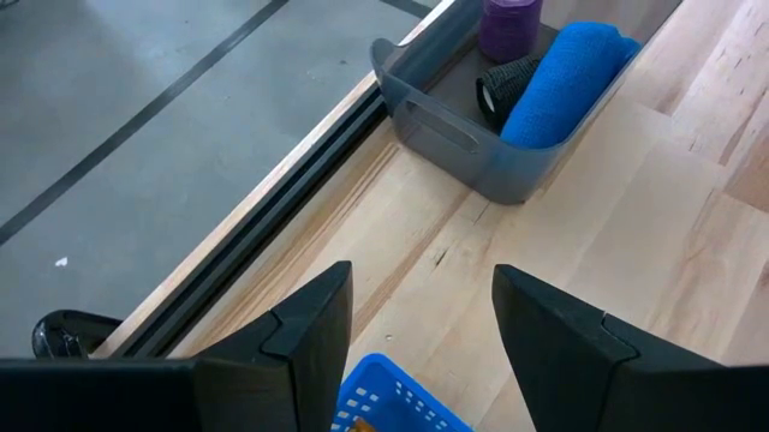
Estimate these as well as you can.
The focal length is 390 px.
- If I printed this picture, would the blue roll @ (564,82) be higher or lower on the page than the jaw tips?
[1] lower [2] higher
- 2
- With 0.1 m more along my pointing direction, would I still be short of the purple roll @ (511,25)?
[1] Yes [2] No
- 1
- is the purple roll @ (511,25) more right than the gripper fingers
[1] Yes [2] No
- 1
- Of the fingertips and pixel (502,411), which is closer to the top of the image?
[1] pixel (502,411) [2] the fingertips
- 2
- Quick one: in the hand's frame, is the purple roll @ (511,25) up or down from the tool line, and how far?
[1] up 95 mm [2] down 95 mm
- 1
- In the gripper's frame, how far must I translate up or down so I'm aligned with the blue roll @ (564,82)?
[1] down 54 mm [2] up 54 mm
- 2
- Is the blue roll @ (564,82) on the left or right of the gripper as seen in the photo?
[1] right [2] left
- 1
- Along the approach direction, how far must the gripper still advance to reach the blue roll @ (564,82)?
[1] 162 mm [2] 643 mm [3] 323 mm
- 1
